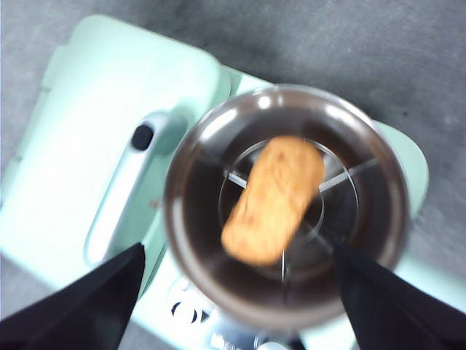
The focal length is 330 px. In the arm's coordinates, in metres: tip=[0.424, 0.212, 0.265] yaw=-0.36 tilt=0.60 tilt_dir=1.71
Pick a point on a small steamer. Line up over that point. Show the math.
Small steamer: at (336, 248)
Spot straight below the gripper: (283, 240)
Gap right in the picture ≈ 0.033 m
Gap up in the picture ≈ 0.003 m
Picture right, in the arm's axes = (cos(yaw), sin(yaw)) = (cos(-0.36), sin(-0.36)) = (0.936, -0.352)
Picture up, in the arm's axes = (-sin(yaw), cos(yaw)) = (0.352, 0.936)
Move = gap right × picture right + gap up × picture up = 0.033 × (0.936, -0.352) + 0.003 × (0.352, 0.936) = (0.032, -0.009) m
Goal = tip + move = (0.424, 0.212) + (0.032, -0.009) = (0.456, 0.203) m
Distance to move = √(0.032² + (-0.009)²) = 0.033 m
Lined up to begin with (within 0.02 m)? 0.033 ≥ 0.02, so no
